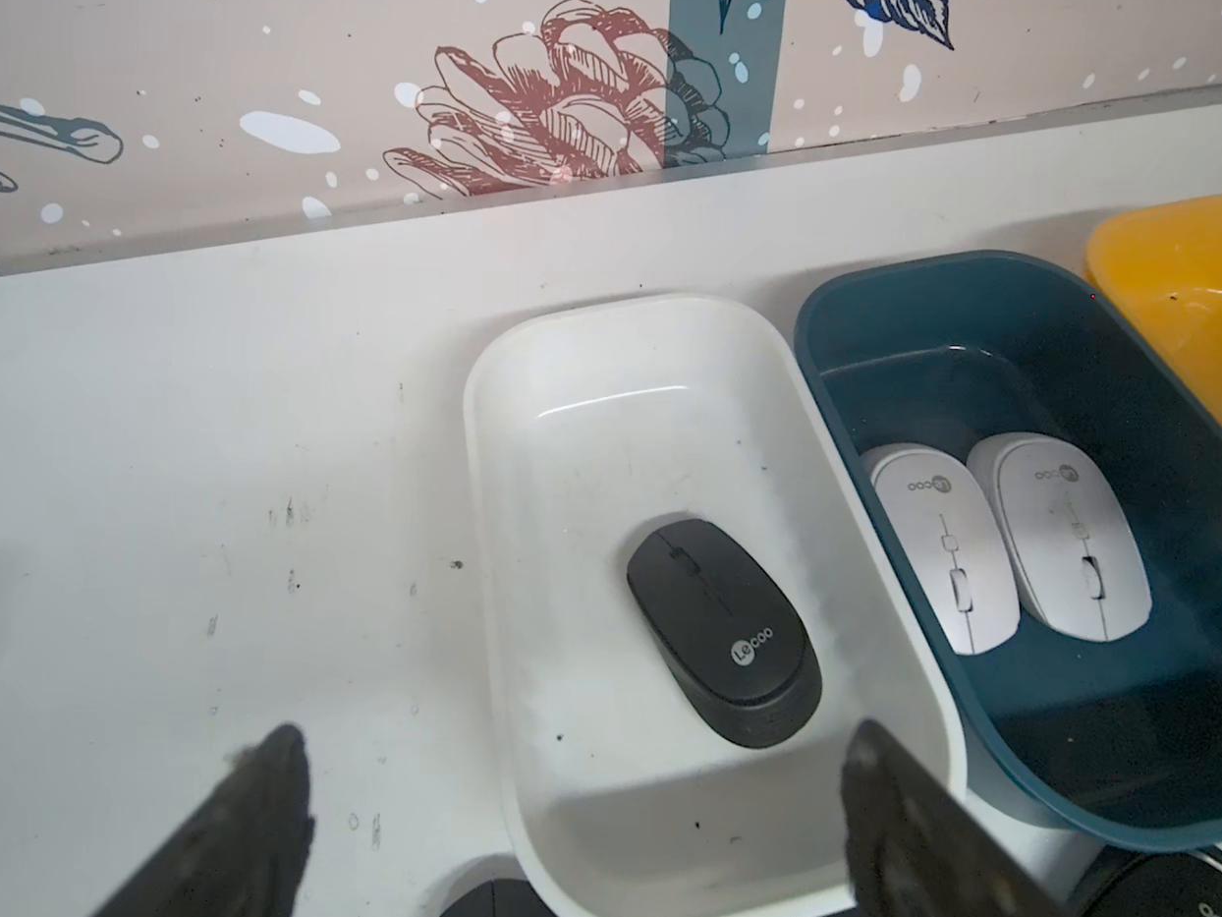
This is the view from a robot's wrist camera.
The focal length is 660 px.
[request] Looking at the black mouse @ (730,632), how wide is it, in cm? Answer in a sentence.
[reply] The black mouse @ (730,632) measures 5.9cm across.
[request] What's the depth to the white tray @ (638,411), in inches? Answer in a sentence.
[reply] The distance from the camera to the white tray @ (638,411) is 15.1in.
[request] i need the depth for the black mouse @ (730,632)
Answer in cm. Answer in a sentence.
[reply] The black mouse @ (730,632) is at a depth of 28.3cm.
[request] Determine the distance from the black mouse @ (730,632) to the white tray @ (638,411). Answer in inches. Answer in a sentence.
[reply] The Euclidean distance from the black mouse @ (730,632) to the white tray @ (638,411) measures 5.3in.
